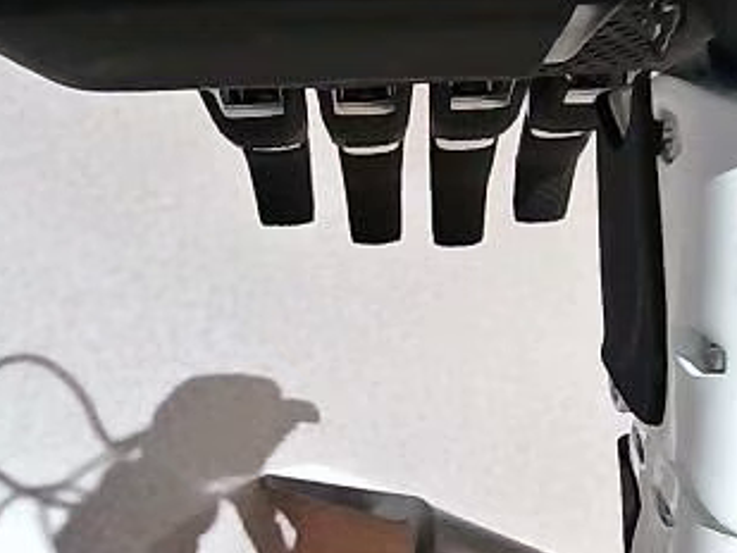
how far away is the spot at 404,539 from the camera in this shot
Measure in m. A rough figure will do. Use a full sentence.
Seen from the camera, the spot at 404,539 lies at a depth of 0.26 m.
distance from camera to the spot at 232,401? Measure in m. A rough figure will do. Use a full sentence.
From the viewpoint of this photo, the spot at 232,401 is 0.58 m away.
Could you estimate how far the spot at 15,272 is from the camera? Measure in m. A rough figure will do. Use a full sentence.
The camera depth at the spot at 15,272 is 0.56 m.
